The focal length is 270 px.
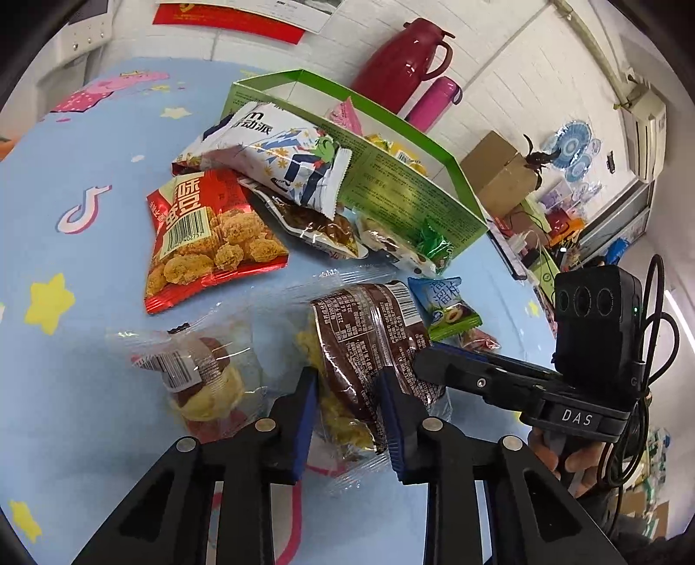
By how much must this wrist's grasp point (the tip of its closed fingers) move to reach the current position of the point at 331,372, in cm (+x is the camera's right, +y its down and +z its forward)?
(-0.7, -0.6, -1.7)

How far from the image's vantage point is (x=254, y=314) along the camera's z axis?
143mm

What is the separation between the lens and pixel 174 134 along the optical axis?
0.182 metres

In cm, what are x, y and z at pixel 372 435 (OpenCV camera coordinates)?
(1.1, 6.1, 11.6)

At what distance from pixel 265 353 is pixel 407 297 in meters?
0.087

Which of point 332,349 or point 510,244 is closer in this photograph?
point 332,349

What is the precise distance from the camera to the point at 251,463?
6.1 centimetres

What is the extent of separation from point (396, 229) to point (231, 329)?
0.191 m

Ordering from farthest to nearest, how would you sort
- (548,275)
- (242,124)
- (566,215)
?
(566,215) > (548,275) > (242,124)

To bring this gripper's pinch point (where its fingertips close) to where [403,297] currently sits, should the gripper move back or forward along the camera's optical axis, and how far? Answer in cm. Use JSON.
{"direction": "forward", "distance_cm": 2.4}

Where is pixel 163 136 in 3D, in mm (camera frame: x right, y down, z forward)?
(-180, -166, 175)

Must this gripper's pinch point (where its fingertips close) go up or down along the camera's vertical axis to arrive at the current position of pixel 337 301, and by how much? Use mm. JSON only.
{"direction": "up", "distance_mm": 37}

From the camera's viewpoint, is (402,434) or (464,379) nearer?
(402,434)

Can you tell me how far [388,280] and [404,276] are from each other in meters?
0.022

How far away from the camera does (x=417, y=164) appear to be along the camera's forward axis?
0.961 ft

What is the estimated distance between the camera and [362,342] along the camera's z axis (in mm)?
126

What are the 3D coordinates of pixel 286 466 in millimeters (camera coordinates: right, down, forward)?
(-17, 45, 64)

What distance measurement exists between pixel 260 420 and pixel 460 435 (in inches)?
2.54

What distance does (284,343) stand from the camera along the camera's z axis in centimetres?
14.2

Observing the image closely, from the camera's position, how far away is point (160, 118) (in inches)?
7.24

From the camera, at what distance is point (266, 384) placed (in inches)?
5.01

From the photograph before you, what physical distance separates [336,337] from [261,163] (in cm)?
10.7

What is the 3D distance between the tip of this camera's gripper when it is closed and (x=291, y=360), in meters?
0.032

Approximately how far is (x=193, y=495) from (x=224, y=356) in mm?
66

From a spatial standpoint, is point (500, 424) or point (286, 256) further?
point (500, 424)

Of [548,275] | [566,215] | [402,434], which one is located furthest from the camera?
[566,215]

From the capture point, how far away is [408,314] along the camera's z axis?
151 millimetres
